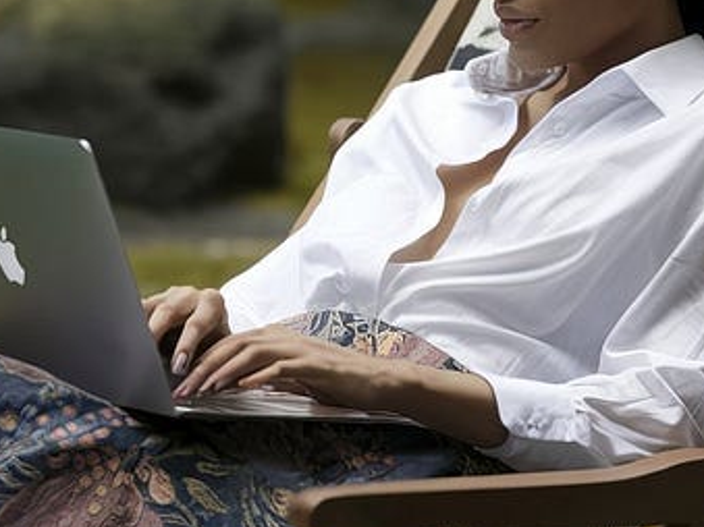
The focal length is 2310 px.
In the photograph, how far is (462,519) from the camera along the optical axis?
2.09 m

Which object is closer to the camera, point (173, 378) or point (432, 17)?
point (173, 378)

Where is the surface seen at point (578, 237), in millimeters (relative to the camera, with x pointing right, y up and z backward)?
(234, 27, -2394)

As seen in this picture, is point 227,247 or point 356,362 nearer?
point 356,362

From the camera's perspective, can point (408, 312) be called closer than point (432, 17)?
Yes

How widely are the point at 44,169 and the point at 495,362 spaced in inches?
22.7

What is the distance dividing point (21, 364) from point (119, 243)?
0.21 metres

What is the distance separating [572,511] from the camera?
2.18m

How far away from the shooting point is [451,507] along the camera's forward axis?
208 cm

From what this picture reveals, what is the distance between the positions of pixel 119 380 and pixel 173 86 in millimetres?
4345

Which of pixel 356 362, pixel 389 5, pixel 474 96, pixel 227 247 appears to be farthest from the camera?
pixel 389 5

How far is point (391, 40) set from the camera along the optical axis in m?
10.00

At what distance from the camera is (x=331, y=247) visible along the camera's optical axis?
8.75 feet

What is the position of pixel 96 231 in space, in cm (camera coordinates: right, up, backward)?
(-23, 3, -210)

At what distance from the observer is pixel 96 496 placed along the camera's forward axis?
2.19 metres

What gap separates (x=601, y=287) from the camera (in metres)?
2.41

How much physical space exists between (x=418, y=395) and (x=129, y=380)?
0.92ft

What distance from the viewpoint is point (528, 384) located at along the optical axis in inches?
90.4

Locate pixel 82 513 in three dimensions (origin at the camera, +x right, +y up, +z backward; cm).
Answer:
(-25, -24, -218)

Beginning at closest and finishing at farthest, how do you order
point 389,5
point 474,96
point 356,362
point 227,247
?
point 356,362 → point 474,96 → point 227,247 → point 389,5

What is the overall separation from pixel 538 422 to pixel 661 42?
541 millimetres

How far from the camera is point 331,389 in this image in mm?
2226

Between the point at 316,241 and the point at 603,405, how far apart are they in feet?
1.72
